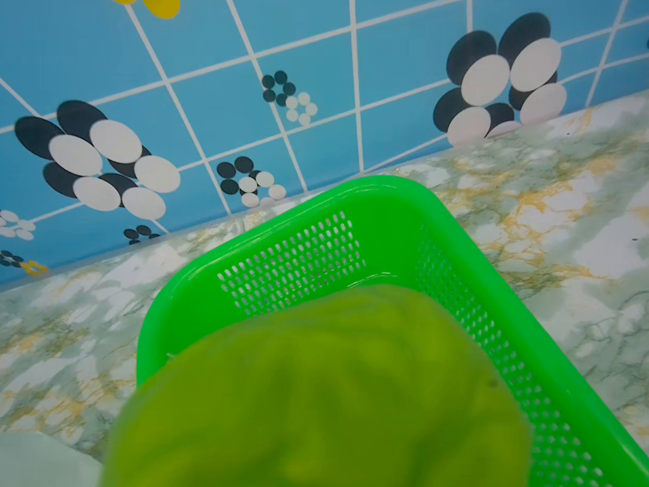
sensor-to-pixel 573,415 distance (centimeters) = 17.7
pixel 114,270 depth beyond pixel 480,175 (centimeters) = 9.4
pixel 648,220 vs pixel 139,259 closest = pixel 648,220
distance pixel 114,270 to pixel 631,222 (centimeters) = 60.5
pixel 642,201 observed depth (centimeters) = 32.9
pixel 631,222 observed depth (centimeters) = 32.0
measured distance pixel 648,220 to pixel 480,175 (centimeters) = 15.7
